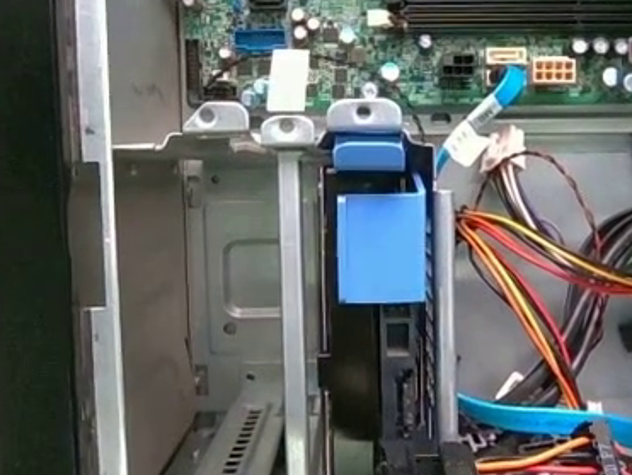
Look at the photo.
Operator: What's nearer the camera in this picture, pixel (40, 210) or pixel (494, 356)?
Robot: It's pixel (40, 210).
Operator: Could you check if pixel (631, 389) is closer to the camera than 20 cm?
Robot: No
Operator: Quick one: depth of pixel (499, 189)?
Robot: The camera is 28.8 cm from pixel (499, 189).
Operator: Depth of pixel (205, 200) from the viewer?
Robot: Approximately 31.8 cm.
Operator: What's the camera's distance to pixel (476, 75)?
Robot: I'd say 28.7 cm.
Operator: Pixel (614, 38) is how far from the camera?
Robot: I'd estimate 28.0 cm.
Operator: Let me check the distance from pixel (614, 38) to pixel (40, 210).
Robot: Close to 24.5 cm.
